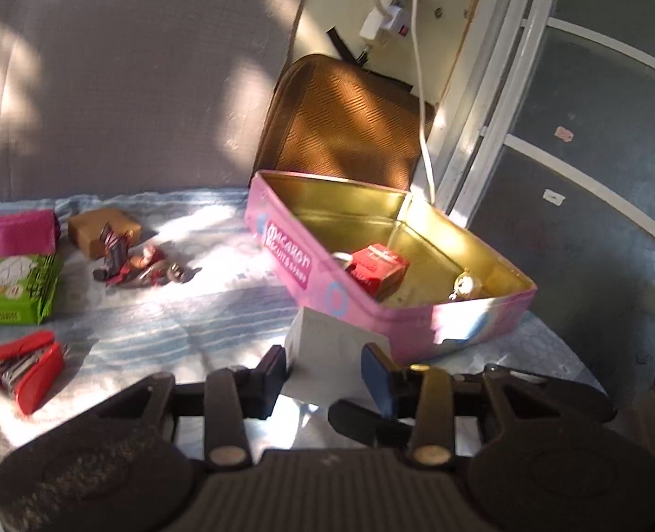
Roughly how far is the spot at (103, 514) from the spot at (94, 233) in the actual scene? No need to be exact. -> 13 inches
Who's farther from the camera here, the spot at (522, 105) or the spot at (124, 382)? -> The spot at (522, 105)
depth from camera for the spot at (94, 233)
No need to be exact. -> 12 inches
In this image, is the spot at (510, 104) over 46 inches away from the camera? -> No
